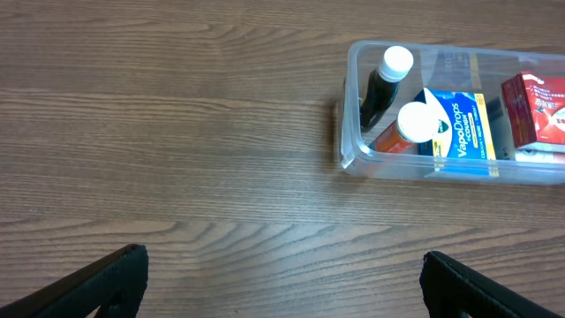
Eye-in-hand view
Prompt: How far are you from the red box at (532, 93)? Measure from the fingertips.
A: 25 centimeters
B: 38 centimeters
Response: B

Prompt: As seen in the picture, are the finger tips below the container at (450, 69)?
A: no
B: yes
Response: B

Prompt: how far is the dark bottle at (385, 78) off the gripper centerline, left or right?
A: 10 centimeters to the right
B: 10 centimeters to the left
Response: A

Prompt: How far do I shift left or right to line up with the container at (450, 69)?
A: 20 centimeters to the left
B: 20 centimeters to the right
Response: B

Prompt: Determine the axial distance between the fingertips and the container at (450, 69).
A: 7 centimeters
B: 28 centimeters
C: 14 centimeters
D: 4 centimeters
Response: B

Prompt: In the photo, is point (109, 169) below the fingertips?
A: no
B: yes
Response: A

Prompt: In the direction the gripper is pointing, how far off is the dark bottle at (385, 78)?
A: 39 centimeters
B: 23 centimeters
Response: B

